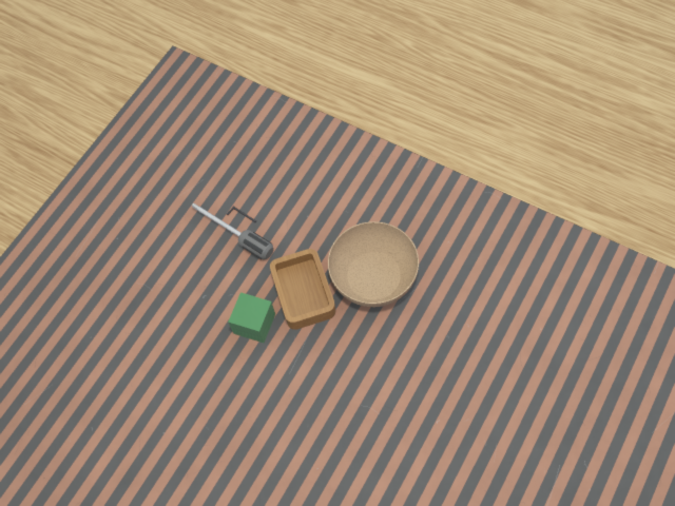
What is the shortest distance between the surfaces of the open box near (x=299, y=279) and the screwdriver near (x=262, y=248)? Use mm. 15 mm.
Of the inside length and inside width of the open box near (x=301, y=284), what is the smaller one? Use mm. 50 mm.
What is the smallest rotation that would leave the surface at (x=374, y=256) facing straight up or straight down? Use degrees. 2 degrees.
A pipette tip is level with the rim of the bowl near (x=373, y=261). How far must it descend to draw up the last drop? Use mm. 40 mm.
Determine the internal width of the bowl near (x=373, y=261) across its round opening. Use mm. 108 mm.
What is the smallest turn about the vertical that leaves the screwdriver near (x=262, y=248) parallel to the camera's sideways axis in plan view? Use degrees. 35 degrees.
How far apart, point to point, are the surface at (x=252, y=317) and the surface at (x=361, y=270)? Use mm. 155 mm.
